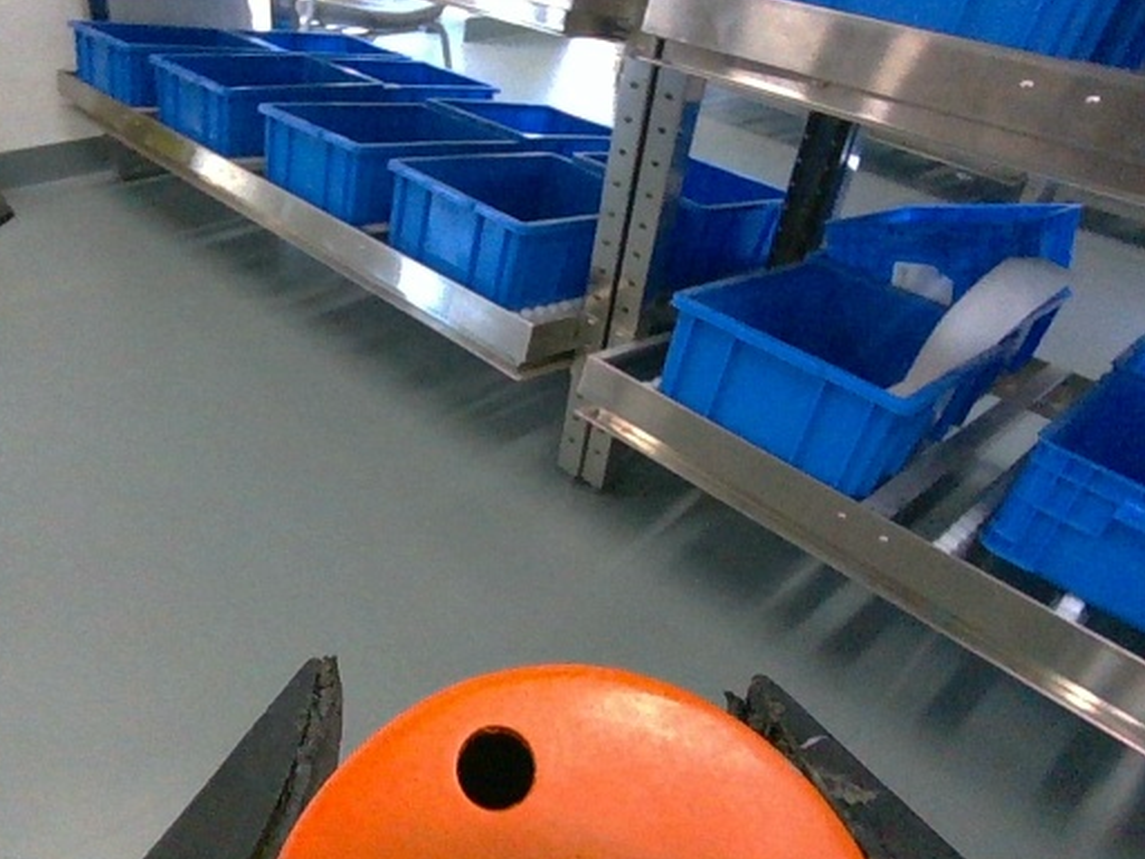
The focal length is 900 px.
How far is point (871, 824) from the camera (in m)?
0.071
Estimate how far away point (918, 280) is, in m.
1.568
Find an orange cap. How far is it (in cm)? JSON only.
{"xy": [549, 810], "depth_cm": 6.6}
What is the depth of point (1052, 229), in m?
1.582
